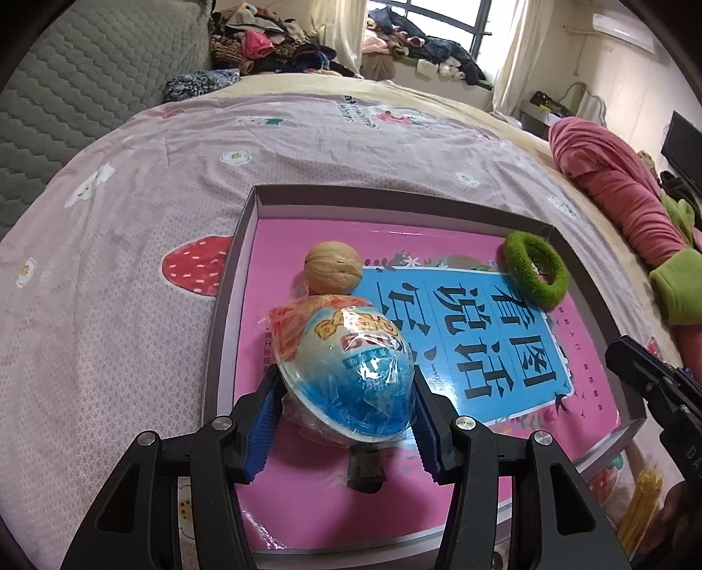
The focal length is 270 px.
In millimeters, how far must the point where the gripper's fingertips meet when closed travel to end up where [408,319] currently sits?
54

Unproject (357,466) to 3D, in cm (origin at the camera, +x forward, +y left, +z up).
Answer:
(10.8, -0.5, -7.7)

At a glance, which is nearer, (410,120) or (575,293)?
(575,293)

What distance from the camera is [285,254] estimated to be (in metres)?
0.177

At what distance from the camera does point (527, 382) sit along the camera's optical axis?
0.144m

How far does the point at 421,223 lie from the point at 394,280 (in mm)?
71

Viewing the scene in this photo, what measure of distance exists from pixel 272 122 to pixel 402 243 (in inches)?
11.52

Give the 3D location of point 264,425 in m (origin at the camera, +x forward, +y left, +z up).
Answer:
(0.079, 0.027, -0.041)

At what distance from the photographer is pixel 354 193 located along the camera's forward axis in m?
0.196

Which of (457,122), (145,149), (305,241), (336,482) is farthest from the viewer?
(457,122)

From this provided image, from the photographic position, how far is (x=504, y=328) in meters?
0.168

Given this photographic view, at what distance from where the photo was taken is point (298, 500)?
0.309 feet

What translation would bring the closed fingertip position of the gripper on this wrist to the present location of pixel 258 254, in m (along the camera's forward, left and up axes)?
(0.043, 0.059, 0.065)

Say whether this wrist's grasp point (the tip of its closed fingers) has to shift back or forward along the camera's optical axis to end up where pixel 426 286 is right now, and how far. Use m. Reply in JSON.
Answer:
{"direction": "forward", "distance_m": 0.049}

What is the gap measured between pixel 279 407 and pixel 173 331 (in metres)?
0.084

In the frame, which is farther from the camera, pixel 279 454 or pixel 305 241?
pixel 305 241

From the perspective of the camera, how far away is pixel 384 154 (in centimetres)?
29.0

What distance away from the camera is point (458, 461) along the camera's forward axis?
6.3cm

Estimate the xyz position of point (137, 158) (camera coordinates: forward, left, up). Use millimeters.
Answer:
(244, 283, 192)

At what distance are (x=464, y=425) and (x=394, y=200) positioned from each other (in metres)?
0.177

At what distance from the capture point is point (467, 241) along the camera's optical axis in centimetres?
21.8

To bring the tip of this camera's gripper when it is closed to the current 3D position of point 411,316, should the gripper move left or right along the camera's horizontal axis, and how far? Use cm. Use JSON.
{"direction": "right", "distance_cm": 4.0}

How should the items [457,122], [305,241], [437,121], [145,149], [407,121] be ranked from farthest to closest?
[457,122], [437,121], [407,121], [145,149], [305,241]

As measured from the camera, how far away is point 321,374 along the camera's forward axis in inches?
3.49

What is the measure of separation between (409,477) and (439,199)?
201 mm

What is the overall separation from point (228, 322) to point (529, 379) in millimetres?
187
